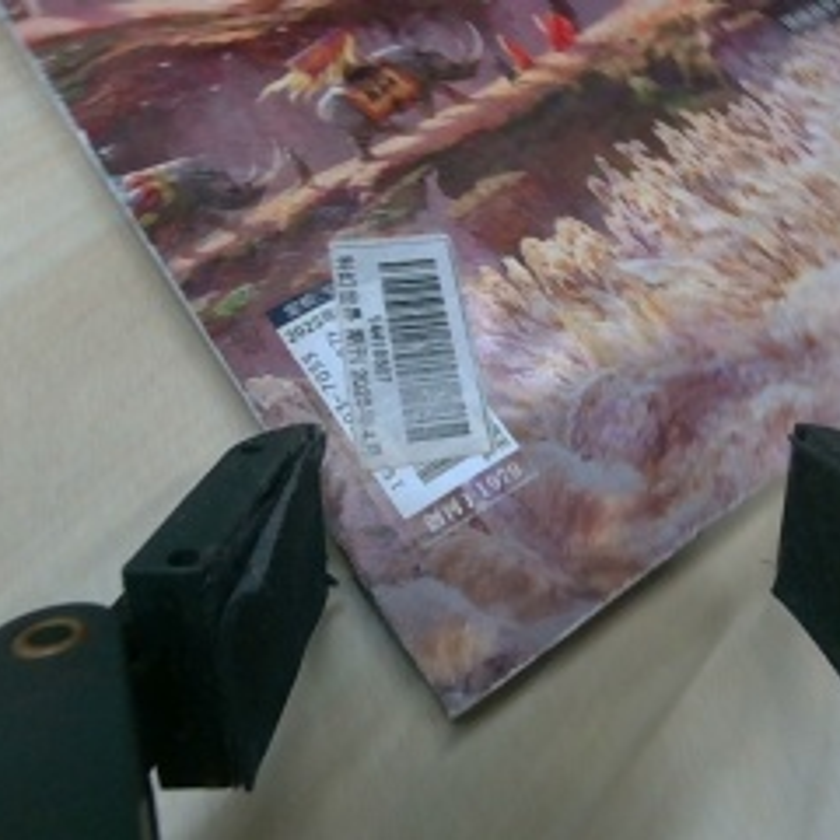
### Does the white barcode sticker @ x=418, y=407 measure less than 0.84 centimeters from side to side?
nope

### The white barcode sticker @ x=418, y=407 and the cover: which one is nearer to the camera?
white barcode sticker

